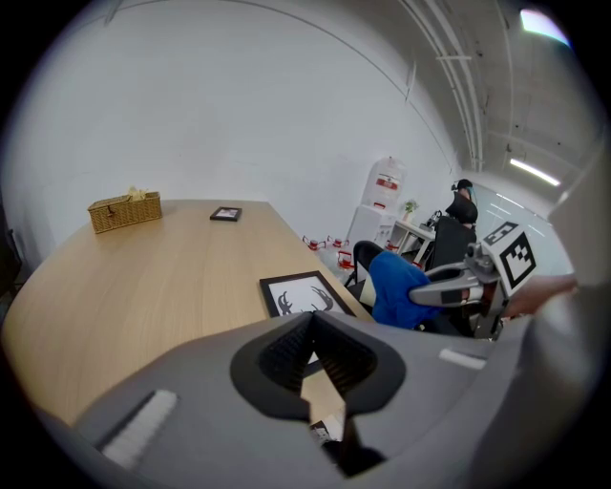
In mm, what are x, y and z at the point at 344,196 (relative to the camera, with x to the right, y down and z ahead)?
(325, -424, 1207)

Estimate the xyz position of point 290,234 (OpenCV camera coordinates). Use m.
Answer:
(-0.065, -0.039, 0.559)

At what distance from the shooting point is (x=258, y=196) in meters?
0.889

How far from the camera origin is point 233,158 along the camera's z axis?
2.323 feet

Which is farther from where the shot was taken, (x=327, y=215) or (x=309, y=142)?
(x=327, y=215)

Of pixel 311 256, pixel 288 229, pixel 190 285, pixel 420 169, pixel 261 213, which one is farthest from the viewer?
pixel 420 169

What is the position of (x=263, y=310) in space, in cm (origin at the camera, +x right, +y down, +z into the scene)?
(-7.8, 12.0, 24.0)

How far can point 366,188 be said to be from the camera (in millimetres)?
1268

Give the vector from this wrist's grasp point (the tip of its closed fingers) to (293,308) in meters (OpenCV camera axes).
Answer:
(-0.033, 0.065, 0.143)

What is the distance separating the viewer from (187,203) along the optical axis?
62.6 centimetres

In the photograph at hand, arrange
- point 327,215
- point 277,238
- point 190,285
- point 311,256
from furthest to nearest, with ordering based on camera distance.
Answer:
point 327,215 > point 277,238 > point 311,256 > point 190,285

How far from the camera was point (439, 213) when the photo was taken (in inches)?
100.16

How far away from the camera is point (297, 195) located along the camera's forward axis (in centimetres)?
101.1

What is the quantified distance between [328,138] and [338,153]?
0.136 m

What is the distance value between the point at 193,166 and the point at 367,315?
1023 mm

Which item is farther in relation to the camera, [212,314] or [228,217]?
[228,217]

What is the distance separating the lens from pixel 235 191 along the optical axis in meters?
0.807

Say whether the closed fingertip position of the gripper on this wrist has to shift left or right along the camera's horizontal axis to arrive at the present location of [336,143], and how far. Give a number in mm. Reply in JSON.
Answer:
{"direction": "right", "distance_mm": 213}

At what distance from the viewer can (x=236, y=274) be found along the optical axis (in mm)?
303

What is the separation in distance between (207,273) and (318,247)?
0.888 meters

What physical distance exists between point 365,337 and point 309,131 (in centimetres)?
110.6

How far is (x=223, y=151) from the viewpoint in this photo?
2.178 ft

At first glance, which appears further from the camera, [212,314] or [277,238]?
[277,238]

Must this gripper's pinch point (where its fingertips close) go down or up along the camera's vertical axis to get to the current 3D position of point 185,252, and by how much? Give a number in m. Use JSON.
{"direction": "up", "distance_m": 0.031}

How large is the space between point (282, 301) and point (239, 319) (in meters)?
0.084

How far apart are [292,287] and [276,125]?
932 millimetres

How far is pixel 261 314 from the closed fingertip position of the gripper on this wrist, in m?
0.167
